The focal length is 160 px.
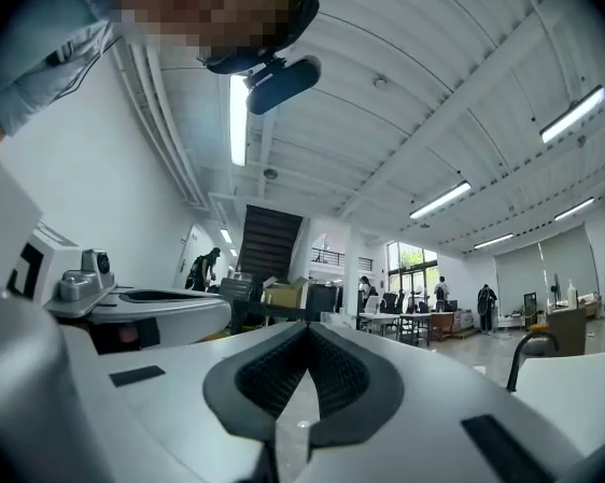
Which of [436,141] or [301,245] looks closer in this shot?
[436,141]

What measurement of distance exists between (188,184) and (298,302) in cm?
290.3

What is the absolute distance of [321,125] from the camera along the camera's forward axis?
1.737 m

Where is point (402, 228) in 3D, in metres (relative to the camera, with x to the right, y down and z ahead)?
(2.591, -0.343, 3.847)

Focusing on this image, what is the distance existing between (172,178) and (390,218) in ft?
15.144

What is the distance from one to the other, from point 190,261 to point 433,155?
5500 millimetres

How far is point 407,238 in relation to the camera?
157.24 inches

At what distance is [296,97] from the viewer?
142.9 cm

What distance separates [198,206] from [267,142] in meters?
2.441

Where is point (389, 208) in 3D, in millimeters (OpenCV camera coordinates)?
(1781, -693, 3088)

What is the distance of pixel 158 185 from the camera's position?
212.4cm

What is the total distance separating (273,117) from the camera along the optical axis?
1538mm

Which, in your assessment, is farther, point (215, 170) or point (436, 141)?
point (215, 170)

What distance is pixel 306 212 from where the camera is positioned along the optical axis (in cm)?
330.3

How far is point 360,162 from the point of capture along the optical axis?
2.210m

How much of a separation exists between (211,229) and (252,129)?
3.895m

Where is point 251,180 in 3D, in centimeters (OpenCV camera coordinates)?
(-95.4, -114.3, 288.1)

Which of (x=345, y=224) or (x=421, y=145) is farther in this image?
(x=345, y=224)

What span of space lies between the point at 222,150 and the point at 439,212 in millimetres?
4322

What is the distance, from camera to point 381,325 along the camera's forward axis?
311.1 cm

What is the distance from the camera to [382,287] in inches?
221.88

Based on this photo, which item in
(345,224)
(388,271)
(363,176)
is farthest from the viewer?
(388,271)

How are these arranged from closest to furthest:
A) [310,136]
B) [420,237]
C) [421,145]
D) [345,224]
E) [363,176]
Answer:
1. [421,145]
2. [310,136]
3. [363,176]
4. [345,224]
5. [420,237]
